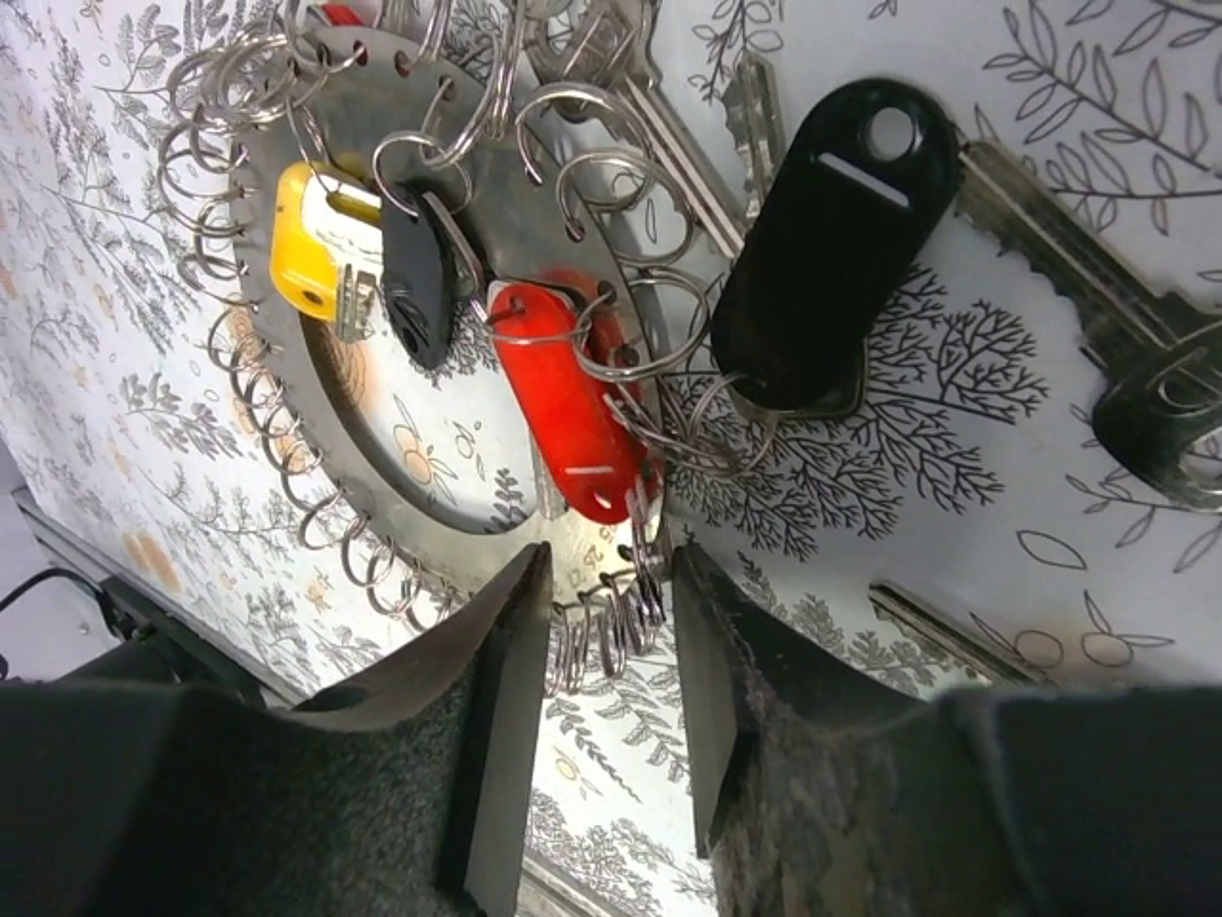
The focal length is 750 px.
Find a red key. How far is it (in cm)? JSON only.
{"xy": [596, 459], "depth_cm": 13.7}
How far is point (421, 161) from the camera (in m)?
0.14
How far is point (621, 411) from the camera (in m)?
0.13
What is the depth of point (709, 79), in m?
0.11
